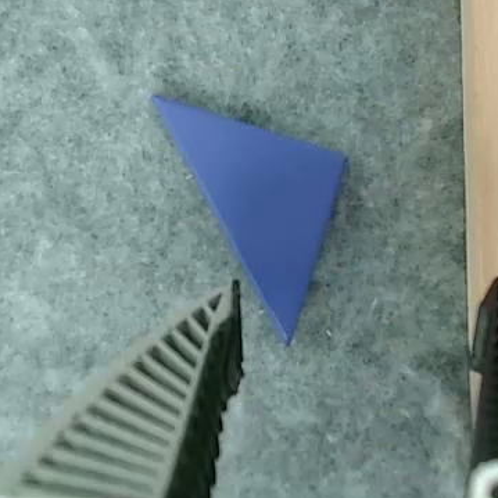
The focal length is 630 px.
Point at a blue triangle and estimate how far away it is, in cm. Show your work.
Location: (260, 197)
Opposite edges: (220, 220), (342, 153)
Apparent size = √((342 - 220)² + (220 - 153)²) = 139 px
True size ≈ 3.3 cm
Distance = focal length × true size / apparent size = 630 × 3.3 / 139 = 15.0 cm
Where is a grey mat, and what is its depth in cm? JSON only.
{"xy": [31, 52], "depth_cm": 15.0}
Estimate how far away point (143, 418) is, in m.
0.091
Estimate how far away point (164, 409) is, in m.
0.094
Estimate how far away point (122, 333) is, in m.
0.153
